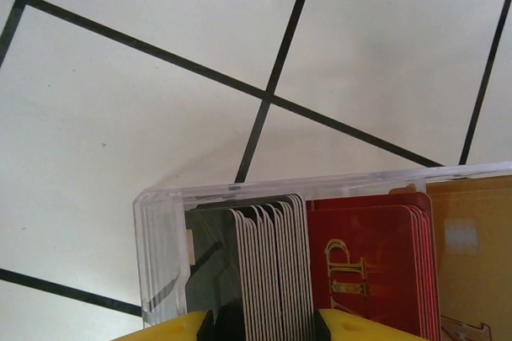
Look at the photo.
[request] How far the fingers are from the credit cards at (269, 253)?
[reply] 2.5 centimetres
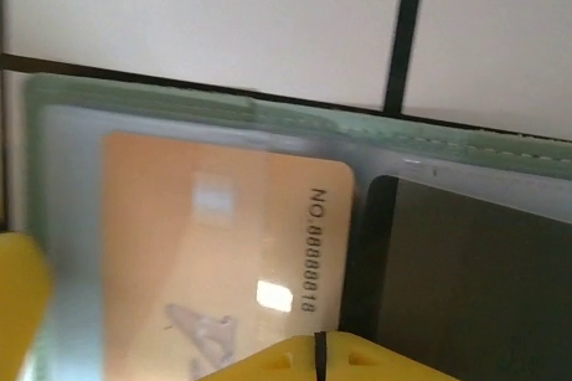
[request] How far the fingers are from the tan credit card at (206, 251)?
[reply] 3.3 centimetres
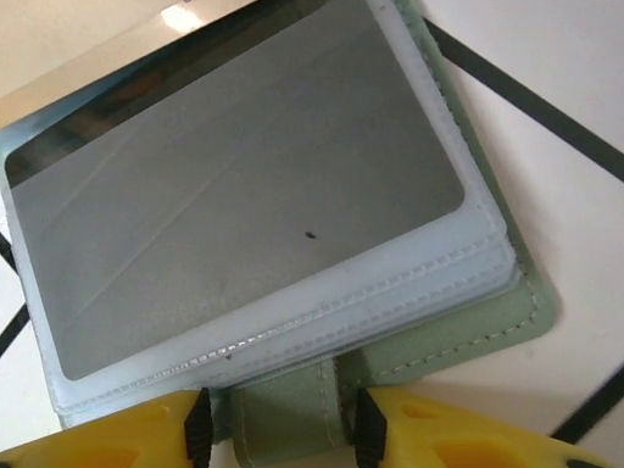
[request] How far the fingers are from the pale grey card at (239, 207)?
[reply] 4.1 centimetres
